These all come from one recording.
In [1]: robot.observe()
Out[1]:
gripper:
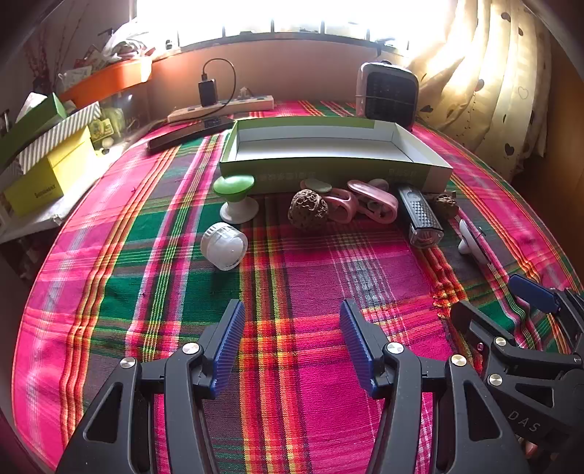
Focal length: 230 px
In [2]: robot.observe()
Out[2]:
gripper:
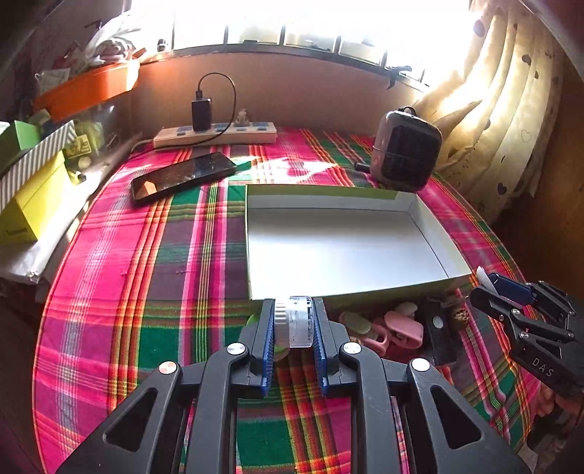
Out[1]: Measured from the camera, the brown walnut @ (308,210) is 15 cm away.
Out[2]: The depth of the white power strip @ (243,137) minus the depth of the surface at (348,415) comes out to 27 cm.
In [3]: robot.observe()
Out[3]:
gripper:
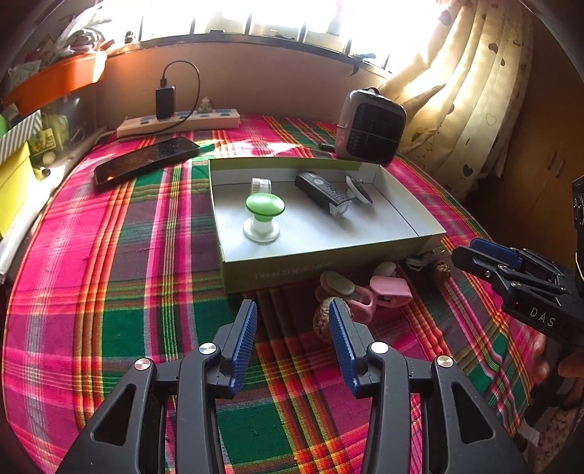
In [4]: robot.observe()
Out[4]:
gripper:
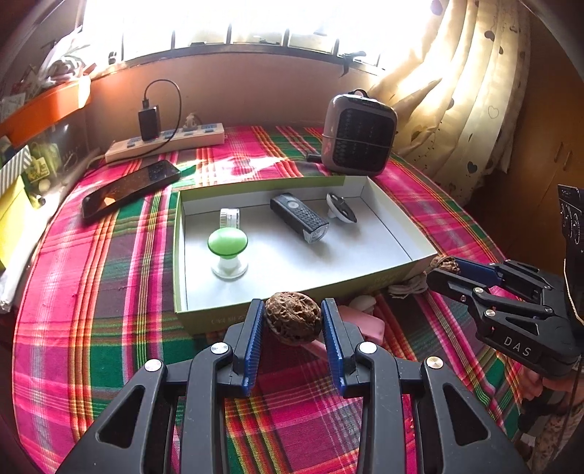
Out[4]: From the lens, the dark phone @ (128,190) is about 25 cm away.
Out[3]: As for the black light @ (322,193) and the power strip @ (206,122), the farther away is the power strip.
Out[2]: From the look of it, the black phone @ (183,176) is 28 cm from the camera.
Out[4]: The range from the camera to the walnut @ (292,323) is 10 cm.
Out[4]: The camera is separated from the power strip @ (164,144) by 34 cm.
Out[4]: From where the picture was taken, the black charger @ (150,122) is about 32 cm away.
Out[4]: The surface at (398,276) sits 20 cm from the camera.
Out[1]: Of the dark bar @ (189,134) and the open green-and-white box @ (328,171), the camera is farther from the dark bar.
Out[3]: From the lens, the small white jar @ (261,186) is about 21 cm away.
